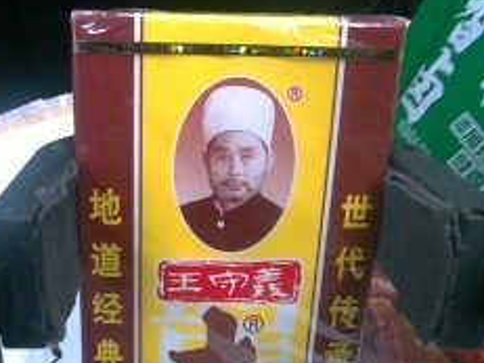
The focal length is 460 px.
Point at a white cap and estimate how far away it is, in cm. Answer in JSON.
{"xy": [237, 108], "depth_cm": 8.4}
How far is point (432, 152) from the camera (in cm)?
14.9
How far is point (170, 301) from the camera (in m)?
0.093
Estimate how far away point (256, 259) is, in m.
0.091
